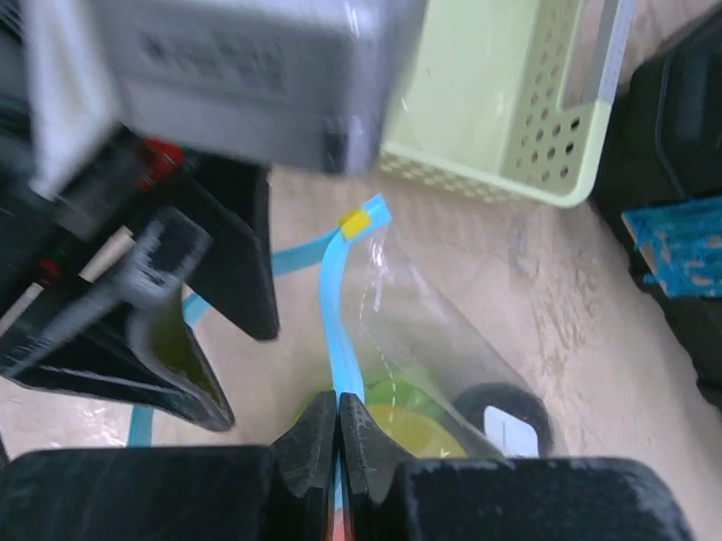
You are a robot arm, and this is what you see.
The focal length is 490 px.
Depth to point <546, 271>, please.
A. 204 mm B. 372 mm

B

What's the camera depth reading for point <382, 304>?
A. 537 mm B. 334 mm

B

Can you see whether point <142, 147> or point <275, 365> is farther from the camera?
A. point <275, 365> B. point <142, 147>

A

